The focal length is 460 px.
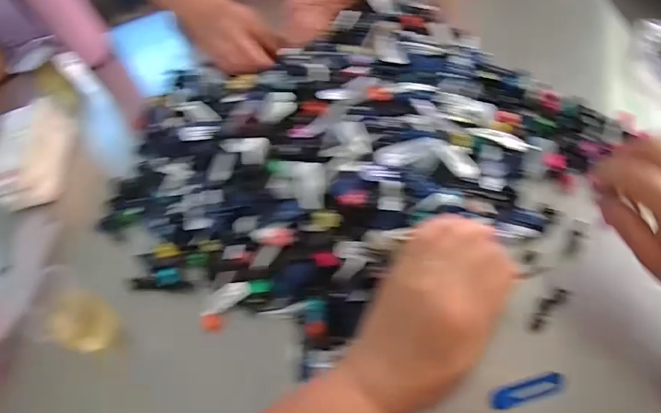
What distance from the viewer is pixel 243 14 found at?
516 mm

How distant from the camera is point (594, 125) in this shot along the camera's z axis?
37.6 centimetres

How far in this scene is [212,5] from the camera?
1.729ft

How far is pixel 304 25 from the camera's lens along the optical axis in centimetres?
47.7

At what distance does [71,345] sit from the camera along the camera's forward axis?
367 mm

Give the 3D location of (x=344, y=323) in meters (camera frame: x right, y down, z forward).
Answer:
(0.011, 0.090, 0.344)

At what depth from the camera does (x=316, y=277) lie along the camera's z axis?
362 mm

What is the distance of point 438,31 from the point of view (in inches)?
18.33

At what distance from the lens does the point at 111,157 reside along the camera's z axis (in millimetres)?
660

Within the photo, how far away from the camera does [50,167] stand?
1.604 ft
